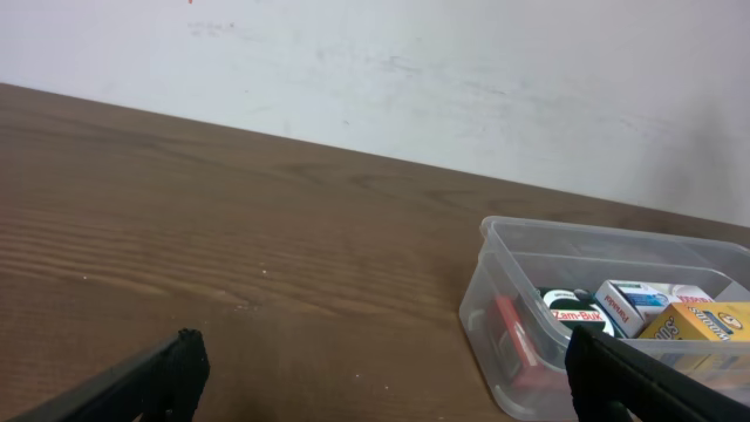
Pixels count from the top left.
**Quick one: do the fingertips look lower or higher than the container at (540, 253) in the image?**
lower

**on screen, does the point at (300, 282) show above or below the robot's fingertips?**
above

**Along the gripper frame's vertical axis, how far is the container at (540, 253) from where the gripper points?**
down: 11.4cm

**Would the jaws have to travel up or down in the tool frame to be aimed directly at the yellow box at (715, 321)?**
down

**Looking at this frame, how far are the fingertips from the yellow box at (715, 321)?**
roughly 32.1cm

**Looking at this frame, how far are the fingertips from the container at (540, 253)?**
roughly 29.1cm

